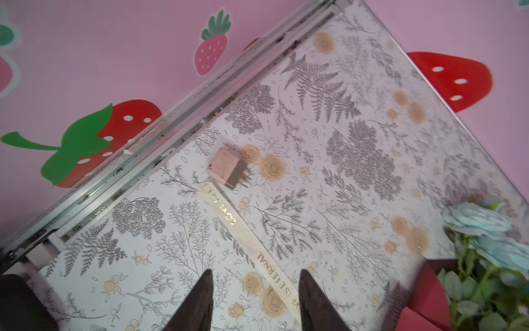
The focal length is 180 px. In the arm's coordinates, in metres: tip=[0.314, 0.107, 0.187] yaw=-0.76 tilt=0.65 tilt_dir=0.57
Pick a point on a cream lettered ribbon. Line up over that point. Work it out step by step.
Cream lettered ribbon: pixel (232, 219)
Spot straight below the gripper: (233, 232)
Offset right in the picture ≈ -0.002 m
Offset up in the picture ≈ 0.016 m
Picture right, in the arm's axes = (cos(yaw), sin(yaw)) = (cos(-0.76), sin(-0.76)) = (0.725, -0.689)
Picture up, in the arm's axes = (-sin(yaw), cos(yaw)) = (0.689, 0.725)
Move = offset right · picture right + offset up · picture up = -0.002 · (0.725, -0.689) + 0.016 · (0.689, 0.725) = (0.010, 0.013) m
Goal = tip + move = (0.314, 0.107) + (0.010, 0.013) = (0.324, 0.120) m
Length of the move = √(0.010² + 0.013²) = 0.016 m
Lined up before the move (within 0.02 m)? 0.016 < 0.02, so yes
